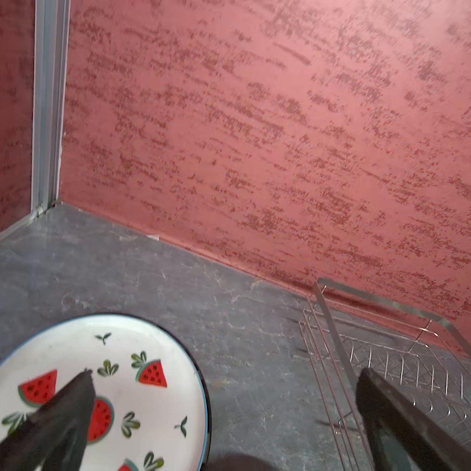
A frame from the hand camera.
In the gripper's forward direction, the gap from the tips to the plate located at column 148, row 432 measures 0.09 metres.
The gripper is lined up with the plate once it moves 0.07 metres to the left and 0.19 metres down.
